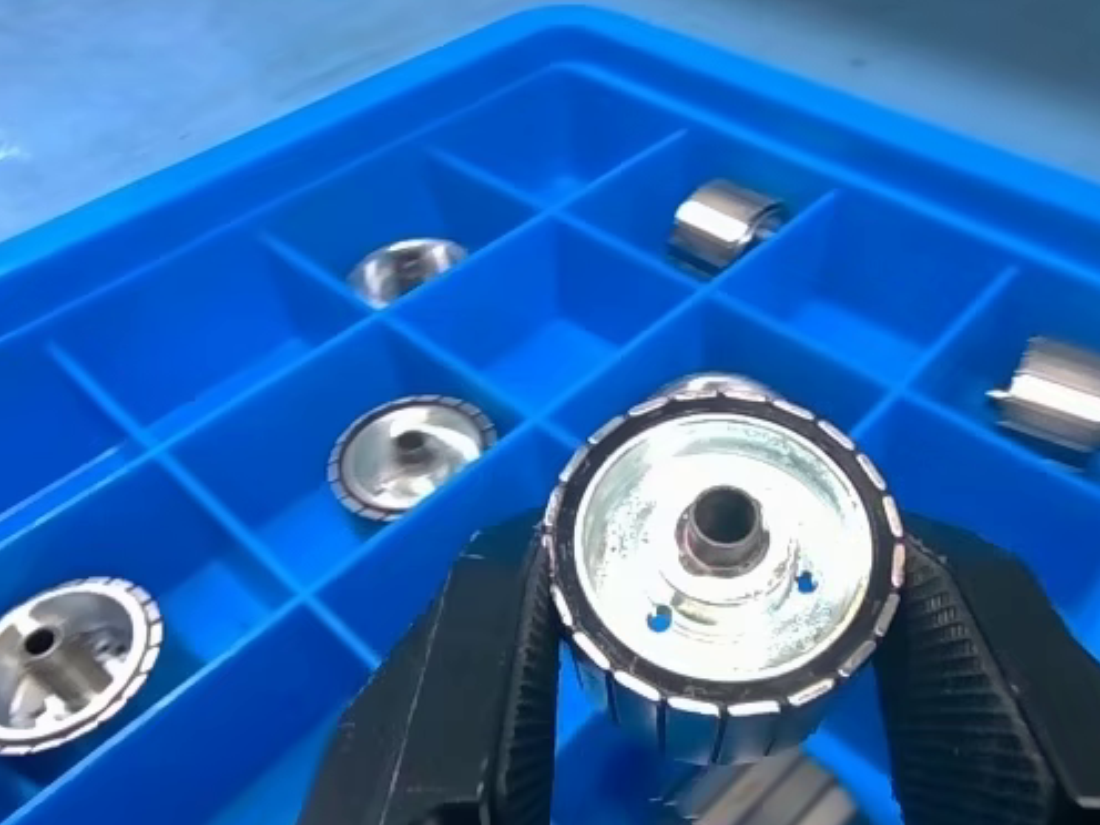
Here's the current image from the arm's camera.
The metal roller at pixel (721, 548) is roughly 0.03m across.
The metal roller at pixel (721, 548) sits 0.08m from the camera.
